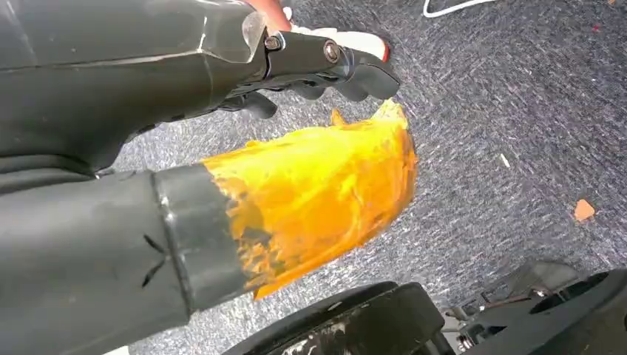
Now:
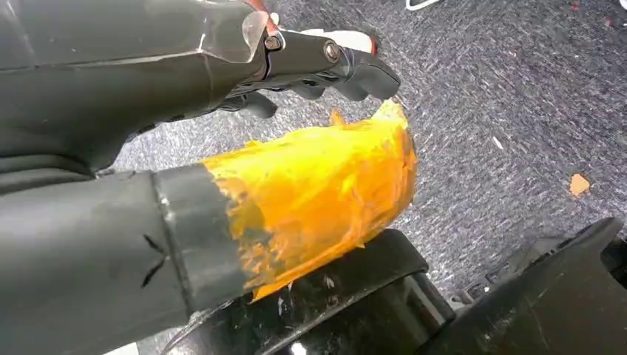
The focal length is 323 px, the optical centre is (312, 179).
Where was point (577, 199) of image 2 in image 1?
[581, 225]
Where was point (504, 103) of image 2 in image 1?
[515, 121]
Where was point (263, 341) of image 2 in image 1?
out of view
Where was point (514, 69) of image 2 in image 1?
[528, 87]
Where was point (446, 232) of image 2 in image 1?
[445, 246]
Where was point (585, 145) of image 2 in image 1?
[594, 171]
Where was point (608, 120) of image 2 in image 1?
[619, 147]
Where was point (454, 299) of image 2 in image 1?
[448, 313]
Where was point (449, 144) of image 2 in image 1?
[455, 157]
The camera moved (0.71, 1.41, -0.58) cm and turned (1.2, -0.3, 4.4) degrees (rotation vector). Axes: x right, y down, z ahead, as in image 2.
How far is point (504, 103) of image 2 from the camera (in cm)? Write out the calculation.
Same point in image 1: (515, 121)
Lens distortion: small
Without the rotation = (515, 121) rotated by (-1.2, 0.3, -4.4) degrees = (512, 112)
Disparity in y = 112 - 103 = 9 px, too small to triangulate
Estimated depth: about 44.6 cm
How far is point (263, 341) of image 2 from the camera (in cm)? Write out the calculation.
Same point in image 1: out of view, so can't triangulate
Estimated depth: about 6.8 cm
